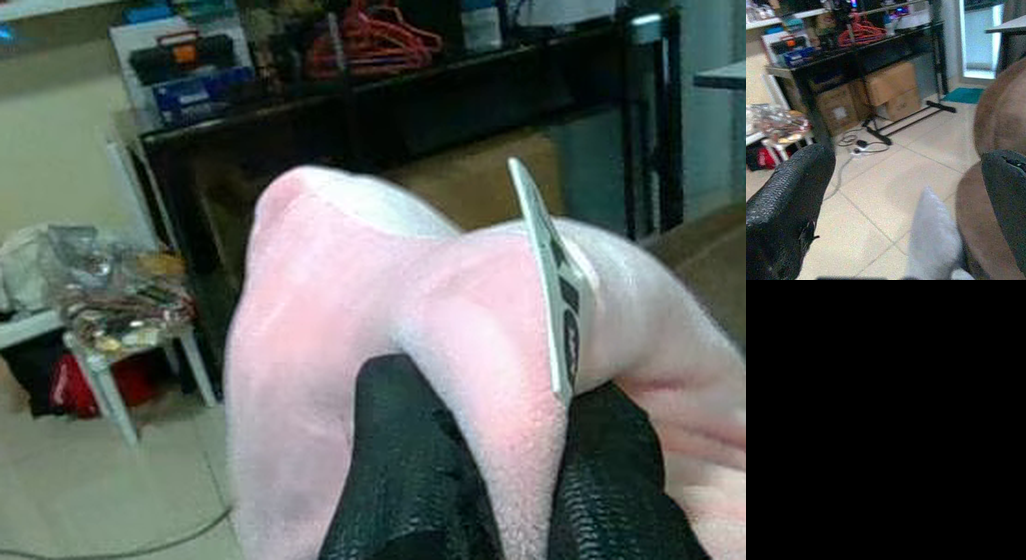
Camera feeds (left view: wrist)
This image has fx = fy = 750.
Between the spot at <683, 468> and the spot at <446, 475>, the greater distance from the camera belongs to the spot at <683, 468>.
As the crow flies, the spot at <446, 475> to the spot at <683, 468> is 62 mm.
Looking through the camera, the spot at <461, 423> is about 70 mm away.
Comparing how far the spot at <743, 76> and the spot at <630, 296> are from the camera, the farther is the spot at <743, 76>.
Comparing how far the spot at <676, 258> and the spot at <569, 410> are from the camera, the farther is the spot at <676, 258>.
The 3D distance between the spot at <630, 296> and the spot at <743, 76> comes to 937 mm.
